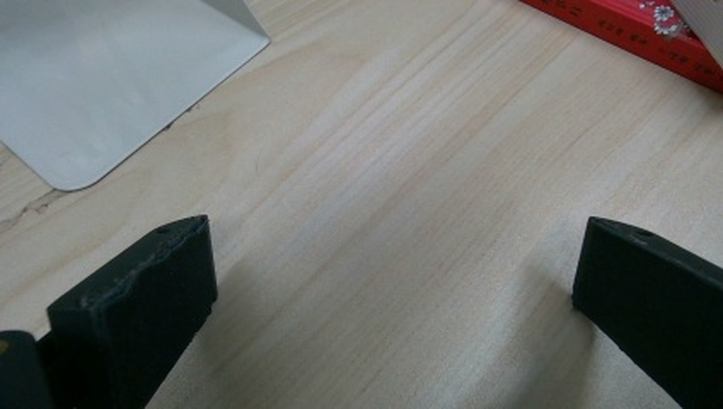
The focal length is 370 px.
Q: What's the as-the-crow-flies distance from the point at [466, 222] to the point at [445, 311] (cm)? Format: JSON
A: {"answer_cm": 2.6}
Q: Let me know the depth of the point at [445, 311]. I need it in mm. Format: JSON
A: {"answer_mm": 95}
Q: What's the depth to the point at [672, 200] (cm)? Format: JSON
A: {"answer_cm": 11.0}
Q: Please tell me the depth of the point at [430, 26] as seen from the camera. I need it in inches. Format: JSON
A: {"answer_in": 5.6}
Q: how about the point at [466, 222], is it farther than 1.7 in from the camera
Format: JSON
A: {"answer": true}
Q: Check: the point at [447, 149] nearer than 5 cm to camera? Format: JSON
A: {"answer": false}
